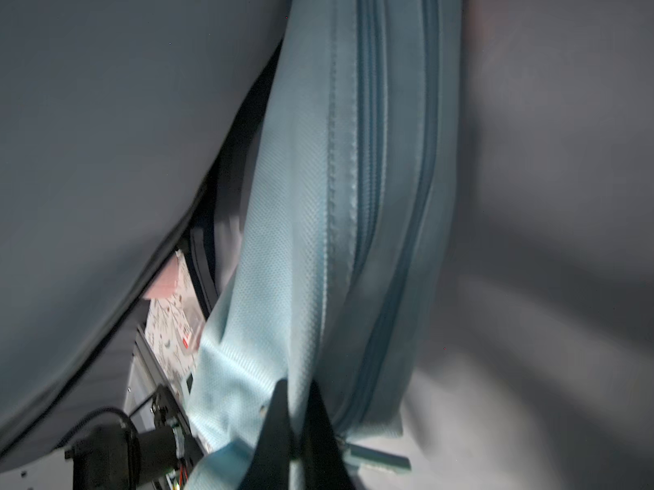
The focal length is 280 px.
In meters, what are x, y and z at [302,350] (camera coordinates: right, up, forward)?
(-0.007, -0.027, 0.076)

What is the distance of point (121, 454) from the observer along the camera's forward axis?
334 millimetres

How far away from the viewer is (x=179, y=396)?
435mm

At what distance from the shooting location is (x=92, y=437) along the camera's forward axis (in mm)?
321

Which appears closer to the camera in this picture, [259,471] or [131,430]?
[259,471]

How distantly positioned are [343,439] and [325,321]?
0.150 ft

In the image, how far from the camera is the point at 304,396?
3.05 inches

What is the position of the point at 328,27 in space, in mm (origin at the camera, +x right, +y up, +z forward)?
(0, 62, 82)

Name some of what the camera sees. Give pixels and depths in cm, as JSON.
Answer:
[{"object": "light blue zipped fabric pouch", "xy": [345, 212], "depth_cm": 8.3}]

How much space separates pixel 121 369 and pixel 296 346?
748mm

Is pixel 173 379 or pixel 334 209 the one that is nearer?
pixel 334 209

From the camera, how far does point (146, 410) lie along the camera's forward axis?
1.698 feet

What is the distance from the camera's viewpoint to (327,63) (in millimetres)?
81

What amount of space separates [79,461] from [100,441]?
2.6 cm

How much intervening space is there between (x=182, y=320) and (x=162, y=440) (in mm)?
162

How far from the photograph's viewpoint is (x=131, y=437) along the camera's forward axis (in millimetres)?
358

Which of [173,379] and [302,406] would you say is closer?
[302,406]

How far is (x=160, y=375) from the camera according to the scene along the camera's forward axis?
49.6cm
